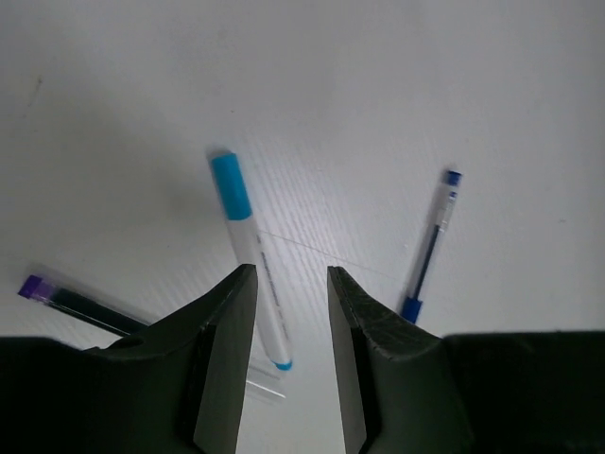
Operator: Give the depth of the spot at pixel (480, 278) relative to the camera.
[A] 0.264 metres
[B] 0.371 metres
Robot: A
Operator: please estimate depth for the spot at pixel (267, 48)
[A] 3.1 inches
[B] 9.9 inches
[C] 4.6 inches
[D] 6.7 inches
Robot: D
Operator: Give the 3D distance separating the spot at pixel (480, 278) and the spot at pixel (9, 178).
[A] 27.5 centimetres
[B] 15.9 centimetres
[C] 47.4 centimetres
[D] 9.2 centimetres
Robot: A
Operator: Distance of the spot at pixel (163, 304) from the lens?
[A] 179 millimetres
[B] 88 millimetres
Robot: A
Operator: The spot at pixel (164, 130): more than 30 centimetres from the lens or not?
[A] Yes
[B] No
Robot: B
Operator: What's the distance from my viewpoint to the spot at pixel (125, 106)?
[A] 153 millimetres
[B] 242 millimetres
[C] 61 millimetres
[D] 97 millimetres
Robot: A
